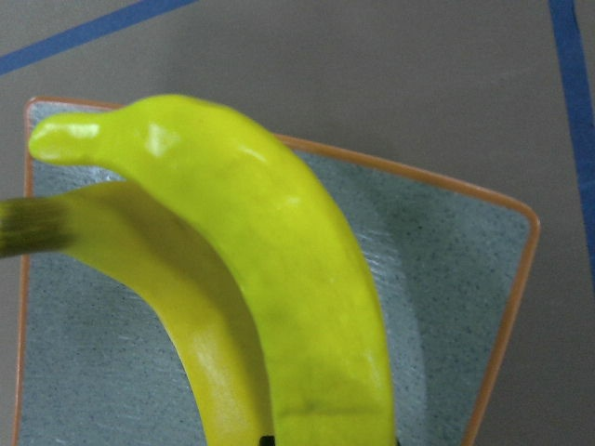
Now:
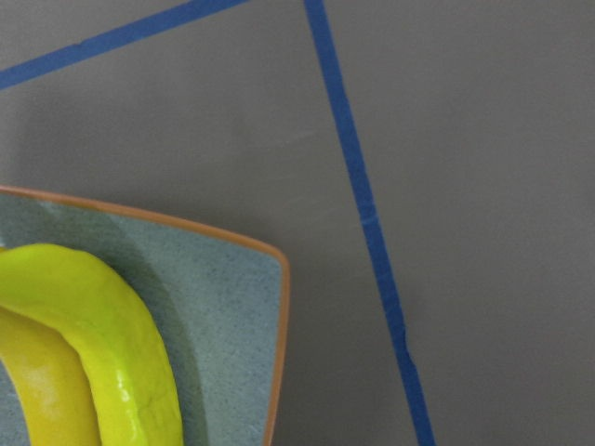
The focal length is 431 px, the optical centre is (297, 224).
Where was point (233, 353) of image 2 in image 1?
[428, 332]
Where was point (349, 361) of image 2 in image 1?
[539, 356]
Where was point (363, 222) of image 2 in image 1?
[582, 186]
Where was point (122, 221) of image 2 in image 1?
[312, 162]
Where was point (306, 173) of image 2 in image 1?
[512, 121]
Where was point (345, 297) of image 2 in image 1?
[544, 278]
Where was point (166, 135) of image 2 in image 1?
[339, 71]
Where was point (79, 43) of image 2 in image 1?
out of view
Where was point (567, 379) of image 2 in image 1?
out of view
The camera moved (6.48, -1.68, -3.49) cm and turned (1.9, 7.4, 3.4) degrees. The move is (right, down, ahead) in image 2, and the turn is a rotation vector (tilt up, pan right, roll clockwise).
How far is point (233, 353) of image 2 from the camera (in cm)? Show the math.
Same point in image 1: (428, 332)
Lens distortion: small
Corrected for the turn = (428, 332) rotated by (-1.9, -7.4, -3.4) degrees = (376, 338)
Disparity in x = 376 - 233 = 143 px
Pixels from centre = 376 - 297 = 79 px
Depth = (focal length * move right - pixels from centre * move ahead) / disparity = (431 * 6.48 - 79 * (-3.49)) / 143 = (2792.88 - (-275.71)) / 143 = 3068.59 / 143 = 21.5 cm
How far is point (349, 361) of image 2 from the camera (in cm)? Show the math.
Same point in image 1: (539, 356)
Lens distortion: small
Corrected for the turn = (539, 356) rotated by (-1.9, -7.4, -3.4) degrees = (480, 351)
Disparity in x = 480 - 349 = 131 px
Pixels from centre = 480 - 297 = 183 px
Depth = (focal length * move right - pixels from centre * move ahead) / disparity = (431 * 6.48 - 183 * (-3.49)) / 131 = (2792.88 - (-638.67)) / 131 = 3431.55 / 131 = 26.2 cm
